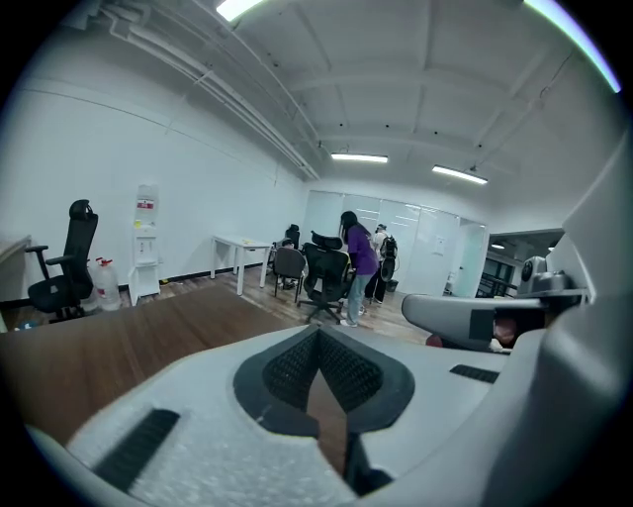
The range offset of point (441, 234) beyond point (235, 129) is 1.14 m.
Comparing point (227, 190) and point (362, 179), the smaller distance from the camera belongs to point (227, 190).
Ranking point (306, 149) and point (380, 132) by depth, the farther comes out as point (306, 149).
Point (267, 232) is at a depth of 3.33 m.
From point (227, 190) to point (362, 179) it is 3.22 m.
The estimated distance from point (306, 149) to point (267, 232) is 2.40 m.
